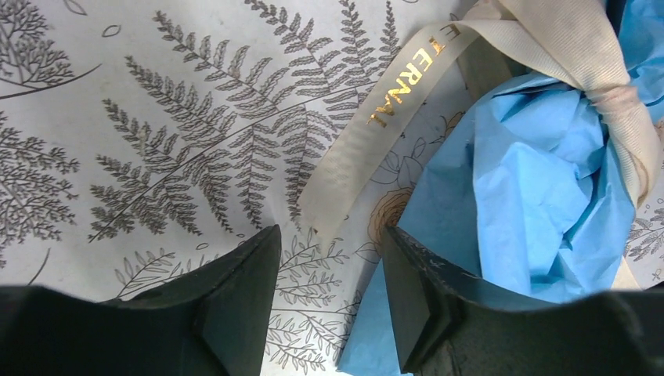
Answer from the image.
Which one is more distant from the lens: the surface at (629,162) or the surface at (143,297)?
The surface at (629,162).

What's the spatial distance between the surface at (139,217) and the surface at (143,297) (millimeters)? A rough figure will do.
71 mm.

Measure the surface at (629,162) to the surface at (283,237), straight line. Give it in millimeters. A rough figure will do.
149 mm.

